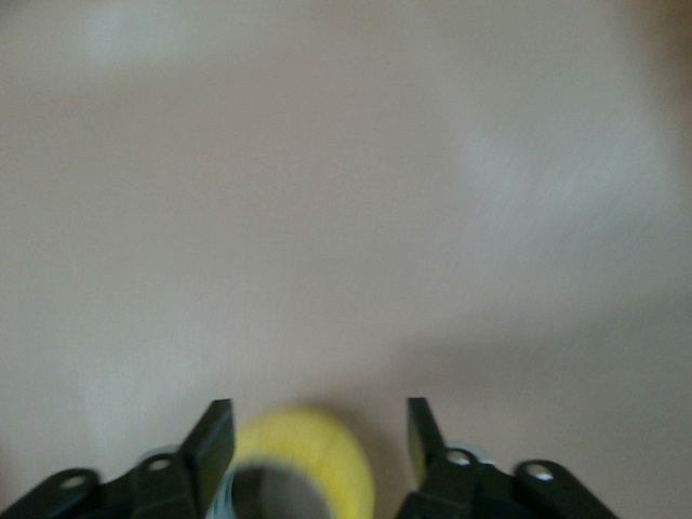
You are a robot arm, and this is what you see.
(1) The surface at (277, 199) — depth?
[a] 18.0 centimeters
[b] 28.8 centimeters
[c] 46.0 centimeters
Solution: b
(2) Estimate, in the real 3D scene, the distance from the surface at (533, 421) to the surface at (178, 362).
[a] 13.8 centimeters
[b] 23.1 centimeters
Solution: b
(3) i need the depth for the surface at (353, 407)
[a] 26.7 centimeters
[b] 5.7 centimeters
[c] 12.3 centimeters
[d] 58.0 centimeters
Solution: a
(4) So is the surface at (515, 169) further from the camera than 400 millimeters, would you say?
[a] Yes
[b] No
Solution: b
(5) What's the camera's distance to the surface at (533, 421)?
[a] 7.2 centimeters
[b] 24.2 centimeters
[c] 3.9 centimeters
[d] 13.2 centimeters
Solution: b
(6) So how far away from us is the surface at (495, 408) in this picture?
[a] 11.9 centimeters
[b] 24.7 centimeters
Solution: b
